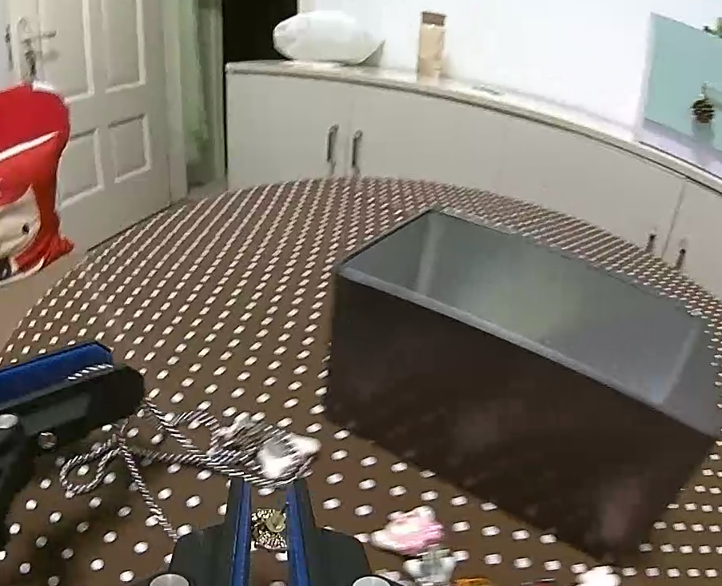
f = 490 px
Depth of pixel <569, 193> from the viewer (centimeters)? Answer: Its depth is about 93.1 centimeters.
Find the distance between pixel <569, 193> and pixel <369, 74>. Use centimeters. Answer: Roughly 53.5 centimeters.
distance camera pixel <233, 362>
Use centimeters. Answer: Looks like 22.1 centimeters.
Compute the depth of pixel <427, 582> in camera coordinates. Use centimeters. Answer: 13.4 centimeters from the camera.
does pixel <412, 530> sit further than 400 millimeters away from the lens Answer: No.
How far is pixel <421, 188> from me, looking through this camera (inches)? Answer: 19.6 inches, roughly.
